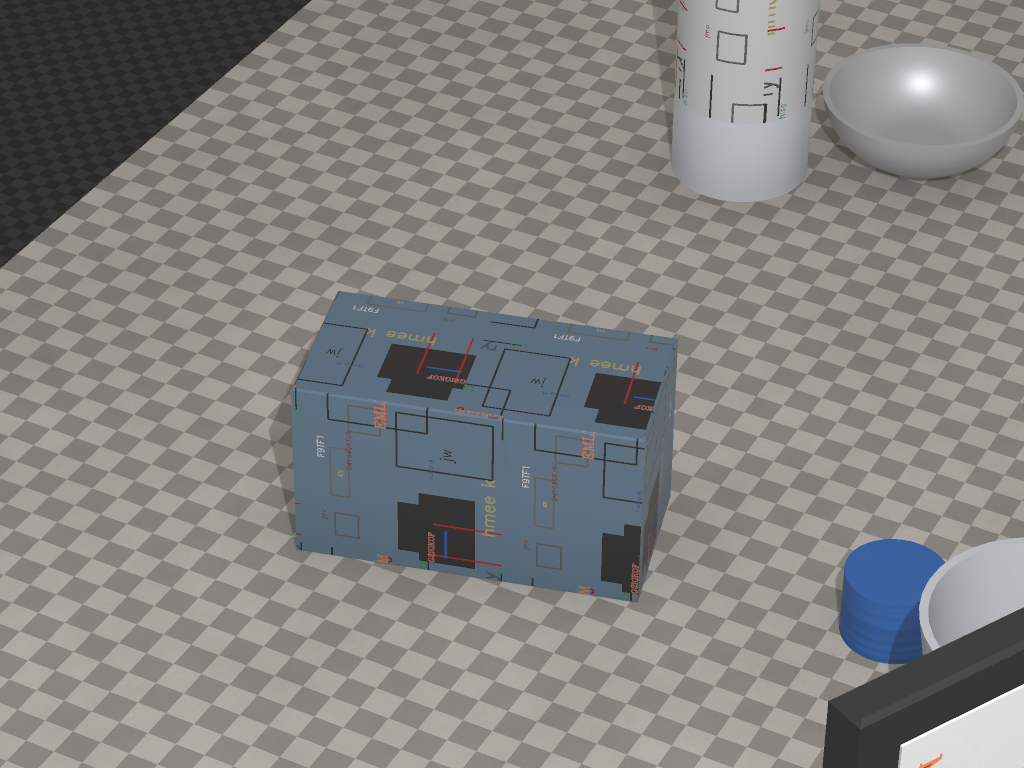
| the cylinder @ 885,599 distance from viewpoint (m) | 1.17 |
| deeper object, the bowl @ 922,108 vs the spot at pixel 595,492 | bowl @ 922,108 |
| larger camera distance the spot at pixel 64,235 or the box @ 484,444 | spot at pixel 64,235 |
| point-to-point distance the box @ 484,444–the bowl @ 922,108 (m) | 0.38 |
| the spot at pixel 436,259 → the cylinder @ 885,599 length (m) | 0.30 |
